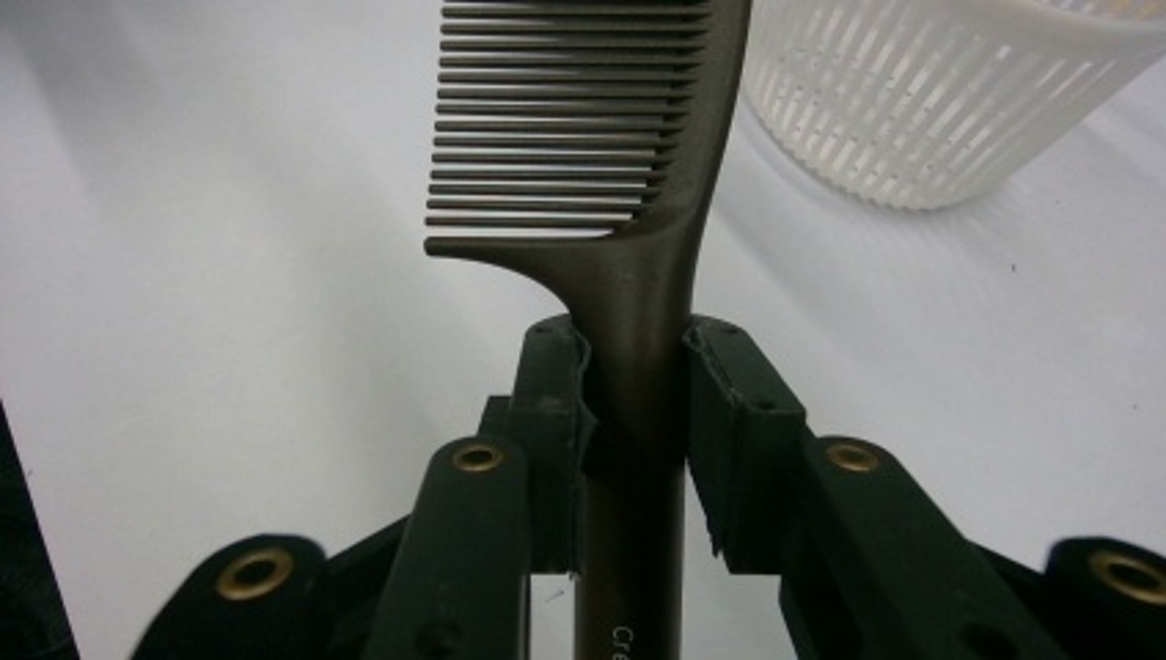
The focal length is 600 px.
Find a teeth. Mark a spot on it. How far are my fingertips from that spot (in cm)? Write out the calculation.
Where the fingertips would meet: at (629, 364), depth ≈ 11.2 cm
Teeth: at (567, 75), depth ≈ 9.2 cm
Ahead = object depth − fingertip depth = 9.2 − 11.2 = -2.0 cm
Right of the fingertips ≈ -1.1 cm
Down from the fingertips ≈ -4.5 cm
Straight-line distance = √(ahead² + right² + down²) = √((-2.0)² + (-1.1)² + (-4.5)²) = 5.0 cm
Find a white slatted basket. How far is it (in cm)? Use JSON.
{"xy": [911, 94], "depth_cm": 19.1}
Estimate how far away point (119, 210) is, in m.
0.23
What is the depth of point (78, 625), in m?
0.17
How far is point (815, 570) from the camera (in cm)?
6.7
